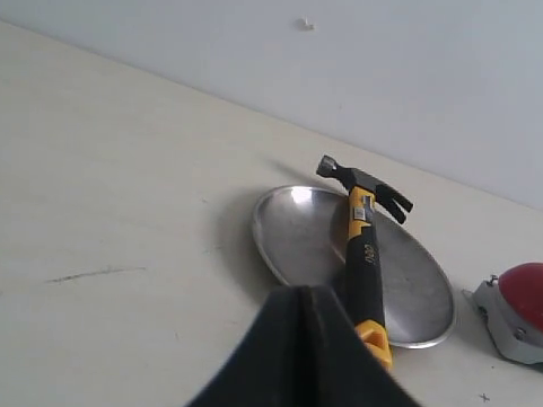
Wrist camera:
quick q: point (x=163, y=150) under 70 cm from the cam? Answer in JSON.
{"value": true}
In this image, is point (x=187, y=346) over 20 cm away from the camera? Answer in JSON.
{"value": true}
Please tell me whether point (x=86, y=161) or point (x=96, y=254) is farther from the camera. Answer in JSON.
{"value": "point (x=86, y=161)"}
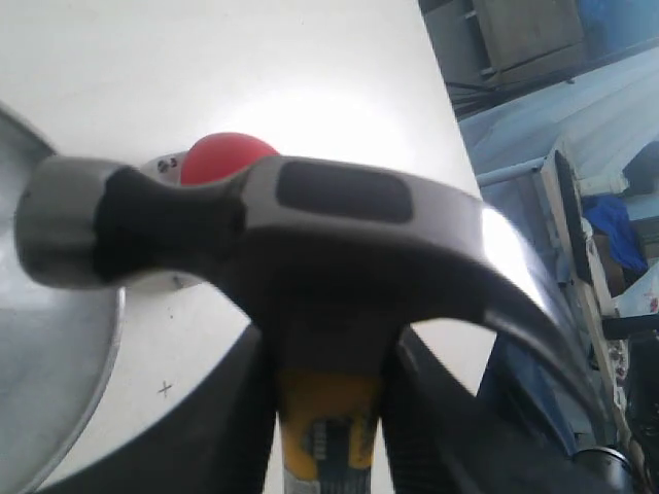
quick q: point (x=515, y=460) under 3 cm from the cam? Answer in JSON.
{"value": false}
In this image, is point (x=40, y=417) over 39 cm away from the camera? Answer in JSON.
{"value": false}
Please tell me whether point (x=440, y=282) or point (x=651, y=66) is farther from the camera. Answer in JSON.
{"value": "point (x=651, y=66)"}
